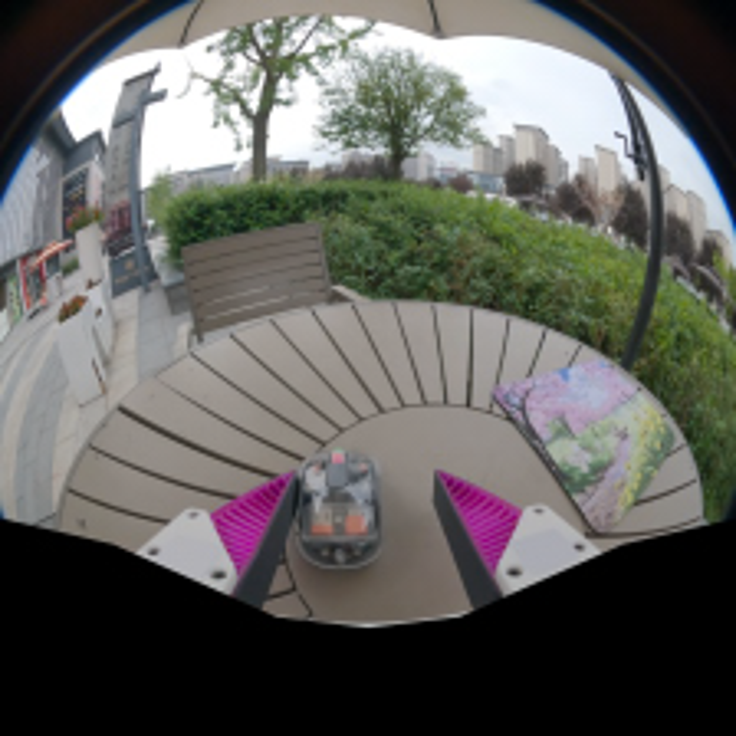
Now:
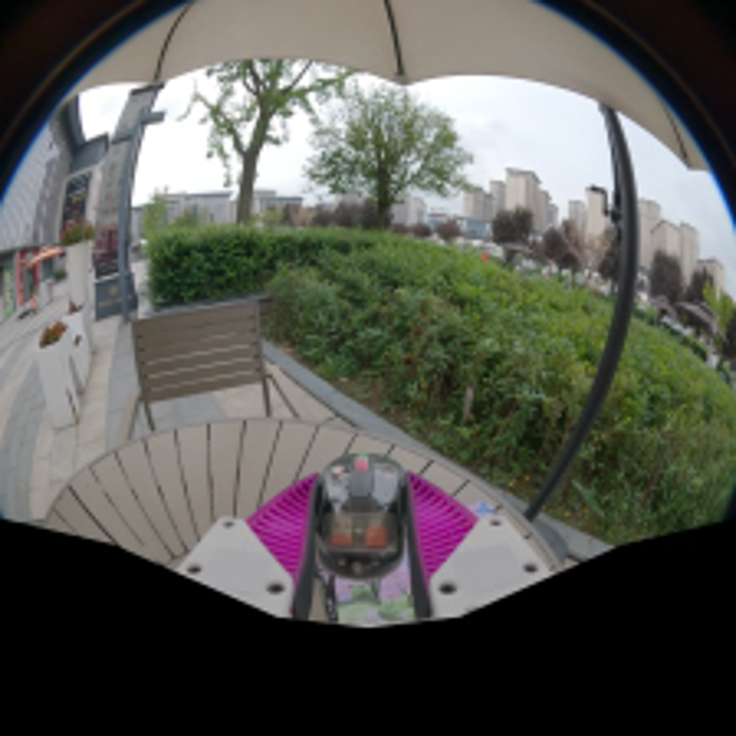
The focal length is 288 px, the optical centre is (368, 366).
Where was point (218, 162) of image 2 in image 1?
[226, 130]
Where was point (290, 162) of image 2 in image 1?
[300, 122]
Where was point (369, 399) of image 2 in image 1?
hidden
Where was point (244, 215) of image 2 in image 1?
[261, 173]
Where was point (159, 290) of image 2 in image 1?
[180, 253]
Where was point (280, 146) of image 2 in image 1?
[290, 106]
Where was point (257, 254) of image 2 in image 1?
[281, 207]
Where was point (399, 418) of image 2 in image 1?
hidden
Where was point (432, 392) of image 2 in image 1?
hidden
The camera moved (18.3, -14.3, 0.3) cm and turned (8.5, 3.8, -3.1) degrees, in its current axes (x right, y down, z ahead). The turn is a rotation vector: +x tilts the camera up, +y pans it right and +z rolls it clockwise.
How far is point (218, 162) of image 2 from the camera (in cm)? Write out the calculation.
In image 1: (226, 130)
Lens distortion: too large to triangulate
Depth ≈ 384.4 cm
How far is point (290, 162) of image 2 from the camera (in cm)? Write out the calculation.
In image 1: (300, 122)
Lens distortion: too large to triangulate
Depth ≈ 417.7 cm
